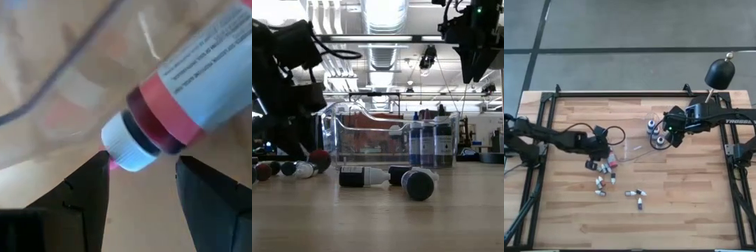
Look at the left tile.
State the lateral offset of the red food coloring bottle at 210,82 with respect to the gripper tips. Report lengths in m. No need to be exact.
Close to 0.02 m right.
